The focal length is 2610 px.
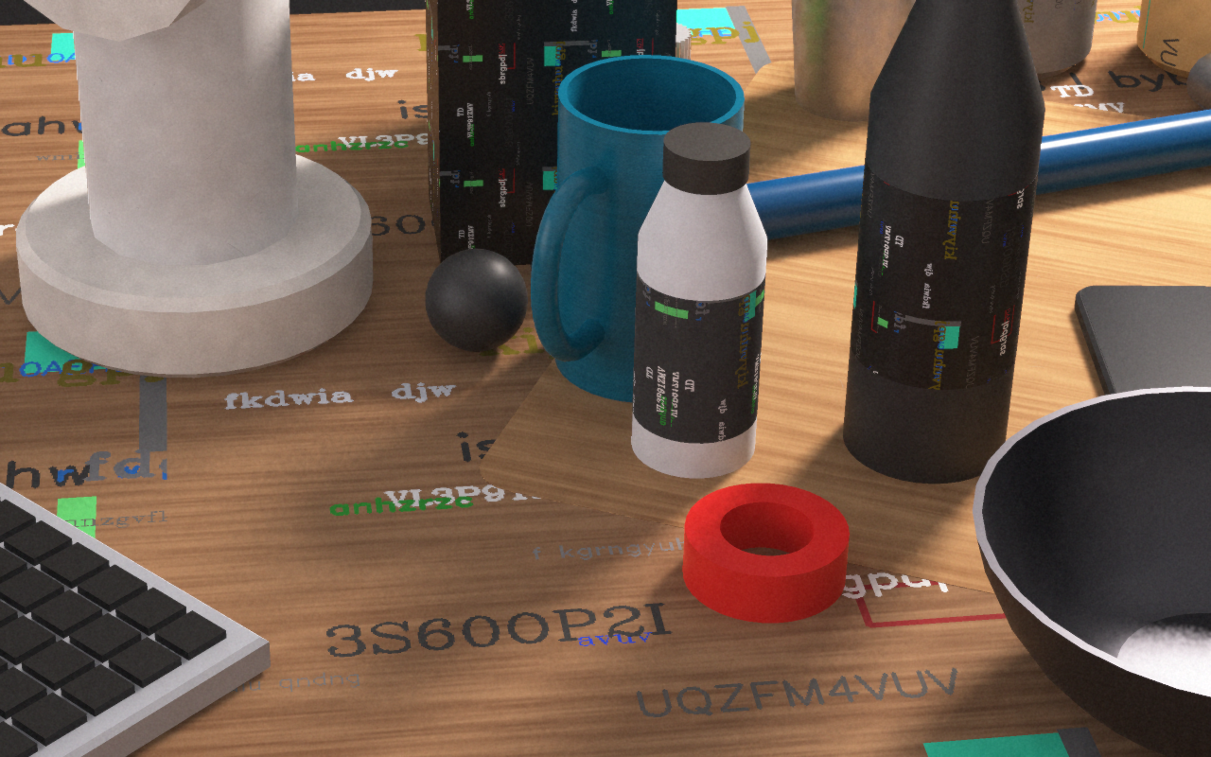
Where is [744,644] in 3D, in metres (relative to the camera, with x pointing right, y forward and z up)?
(0.046, 0.860, -0.088)

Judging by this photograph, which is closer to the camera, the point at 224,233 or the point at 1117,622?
the point at 1117,622

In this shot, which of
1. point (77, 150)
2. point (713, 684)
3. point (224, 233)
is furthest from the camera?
point (77, 150)

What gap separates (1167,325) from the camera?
1.030m

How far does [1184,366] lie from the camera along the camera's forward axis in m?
1.003

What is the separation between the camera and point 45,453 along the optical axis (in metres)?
0.949

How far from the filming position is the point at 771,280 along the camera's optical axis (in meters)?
1.071

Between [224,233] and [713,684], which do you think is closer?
[713,684]

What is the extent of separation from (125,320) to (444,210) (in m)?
0.146

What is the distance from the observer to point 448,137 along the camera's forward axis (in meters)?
1.042

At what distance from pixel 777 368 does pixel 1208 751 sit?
0.291 m

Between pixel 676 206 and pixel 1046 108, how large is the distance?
37.2 centimetres

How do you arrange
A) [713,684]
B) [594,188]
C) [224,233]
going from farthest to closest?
[224,233] > [594,188] > [713,684]

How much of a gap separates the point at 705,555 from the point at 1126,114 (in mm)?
442

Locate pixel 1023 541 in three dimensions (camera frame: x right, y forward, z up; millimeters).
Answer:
(137, 856, -53)

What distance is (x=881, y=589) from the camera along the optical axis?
2.915ft

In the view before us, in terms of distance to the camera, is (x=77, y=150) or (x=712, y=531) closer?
(x=712, y=531)

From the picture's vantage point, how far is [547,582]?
0.888 meters

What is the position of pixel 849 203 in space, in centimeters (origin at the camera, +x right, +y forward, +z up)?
(10.2, 109.4, 7.3)

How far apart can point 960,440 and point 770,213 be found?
18.2 centimetres

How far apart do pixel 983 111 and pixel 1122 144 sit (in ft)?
0.930

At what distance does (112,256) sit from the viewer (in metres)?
1.004

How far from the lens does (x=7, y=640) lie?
2.711ft
